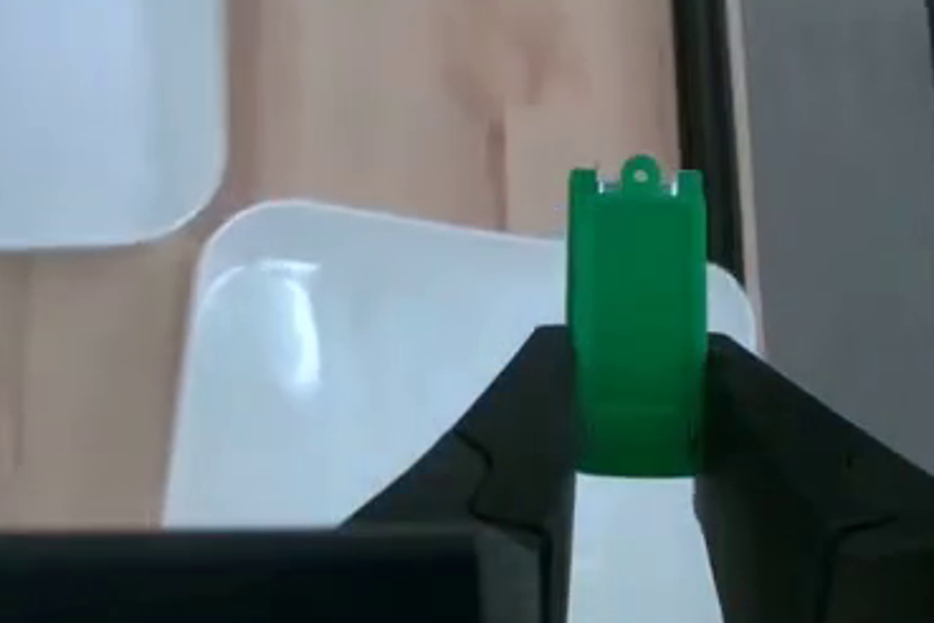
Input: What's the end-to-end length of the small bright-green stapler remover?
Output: 39 millimeters
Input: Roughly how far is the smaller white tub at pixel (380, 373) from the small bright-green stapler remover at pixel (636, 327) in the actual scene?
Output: 169 millimeters
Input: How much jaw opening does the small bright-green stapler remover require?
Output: 17 millimeters
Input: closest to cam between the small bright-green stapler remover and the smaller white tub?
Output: the small bright-green stapler remover
